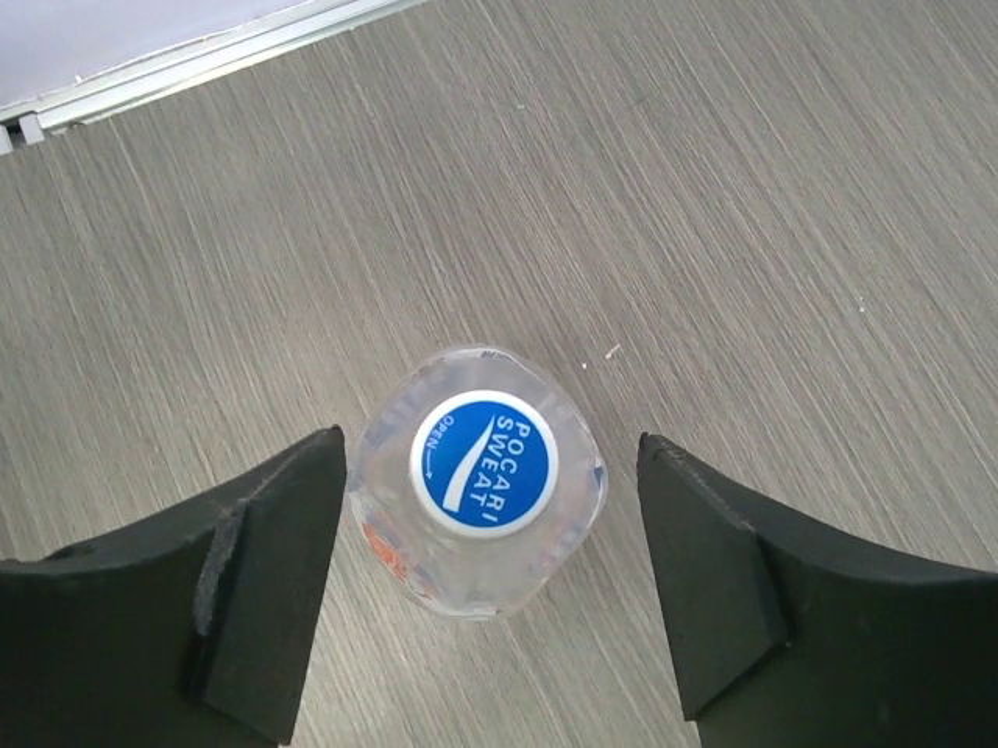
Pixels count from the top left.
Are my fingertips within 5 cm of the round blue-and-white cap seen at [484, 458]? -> Yep.
